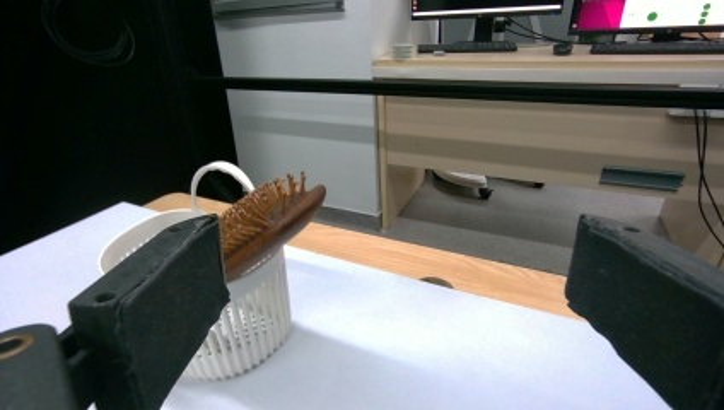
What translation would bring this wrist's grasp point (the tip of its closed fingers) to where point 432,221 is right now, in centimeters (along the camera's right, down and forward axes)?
(32.5, 7.0, 161.9)

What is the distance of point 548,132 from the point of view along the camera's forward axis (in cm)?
125.2

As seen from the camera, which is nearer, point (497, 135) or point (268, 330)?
point (268, 330)

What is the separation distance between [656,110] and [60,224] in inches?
78.10

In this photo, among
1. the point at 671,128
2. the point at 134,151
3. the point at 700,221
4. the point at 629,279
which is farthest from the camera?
the point at 134,151

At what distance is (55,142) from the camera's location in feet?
4.103

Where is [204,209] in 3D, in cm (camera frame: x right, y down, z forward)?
(-27.1, 0.8, 63.9)

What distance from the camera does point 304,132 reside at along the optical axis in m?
1.628

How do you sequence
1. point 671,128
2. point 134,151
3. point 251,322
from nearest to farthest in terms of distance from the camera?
point 251,322 < point 671,128 < point 134,151

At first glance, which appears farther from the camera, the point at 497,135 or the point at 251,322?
the point at 497,135

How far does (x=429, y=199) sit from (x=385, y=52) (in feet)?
2.582

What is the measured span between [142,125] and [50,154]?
32.2cm

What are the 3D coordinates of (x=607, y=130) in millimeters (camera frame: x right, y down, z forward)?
(785, -237, 1176)

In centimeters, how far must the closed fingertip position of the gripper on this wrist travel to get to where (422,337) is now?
26.3

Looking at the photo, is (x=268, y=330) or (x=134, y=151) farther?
(x=134, y=151)

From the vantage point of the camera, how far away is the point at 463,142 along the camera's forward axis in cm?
139.9

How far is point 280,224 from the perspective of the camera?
0.233 meters

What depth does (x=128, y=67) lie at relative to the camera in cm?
138.5

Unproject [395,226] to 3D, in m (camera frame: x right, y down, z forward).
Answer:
(0.157, 0.099, 1.713)

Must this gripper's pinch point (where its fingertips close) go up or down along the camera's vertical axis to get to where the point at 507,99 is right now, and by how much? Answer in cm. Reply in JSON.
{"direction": "up", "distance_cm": 27.9}

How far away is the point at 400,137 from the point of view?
1.494m

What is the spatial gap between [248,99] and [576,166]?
1.354 metres

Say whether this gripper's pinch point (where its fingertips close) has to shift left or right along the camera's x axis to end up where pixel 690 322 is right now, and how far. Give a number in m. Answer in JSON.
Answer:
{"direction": "right", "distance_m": 0.047}

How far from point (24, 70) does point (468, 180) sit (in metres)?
1.808

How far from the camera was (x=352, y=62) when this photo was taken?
1.405 metres

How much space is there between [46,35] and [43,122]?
0.904 feet

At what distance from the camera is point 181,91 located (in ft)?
4.709
